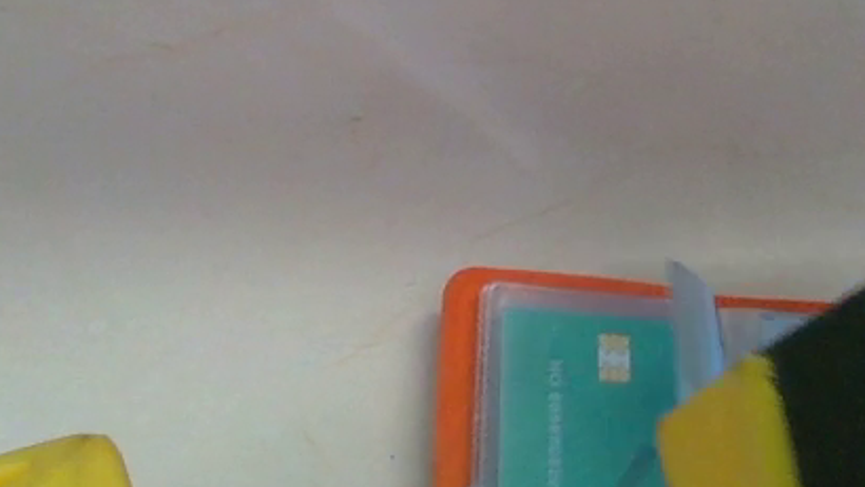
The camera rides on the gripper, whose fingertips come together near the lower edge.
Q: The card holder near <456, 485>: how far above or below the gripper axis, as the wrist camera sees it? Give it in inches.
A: down: 2.8
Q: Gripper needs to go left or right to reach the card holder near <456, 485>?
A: left
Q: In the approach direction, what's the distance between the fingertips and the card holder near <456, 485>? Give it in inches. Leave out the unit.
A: 2.6
